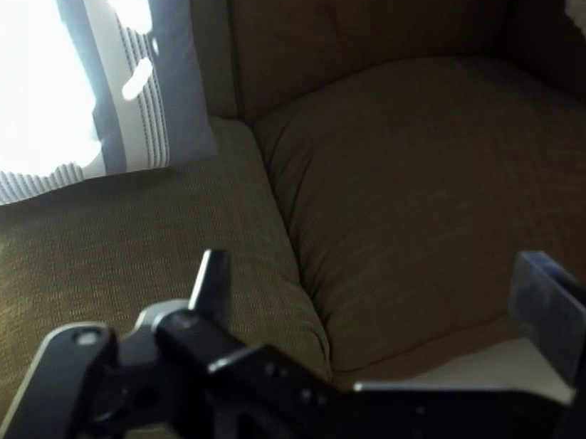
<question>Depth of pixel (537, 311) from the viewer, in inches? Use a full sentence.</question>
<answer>In this image, the depth of pixel (537, 311) is roughly 5.8 inches.</answer>
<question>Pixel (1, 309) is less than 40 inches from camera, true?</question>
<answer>Yes.</answer>
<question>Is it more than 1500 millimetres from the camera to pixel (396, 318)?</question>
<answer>No.</answer>
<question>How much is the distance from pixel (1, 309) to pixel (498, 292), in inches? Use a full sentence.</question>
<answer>The 3D distance between pixel (1, 309) and pixel (498, 292) comes to 28.0 inches.</answer>
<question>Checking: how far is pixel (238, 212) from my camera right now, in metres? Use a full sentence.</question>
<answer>The distance from the camera to pixel (238, 212) is 0.775 metres.</answer>
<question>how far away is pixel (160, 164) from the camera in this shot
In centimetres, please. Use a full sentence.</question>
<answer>Pixel (160, 164) appears at a camera distance of 61.4 centimetres.</answer>
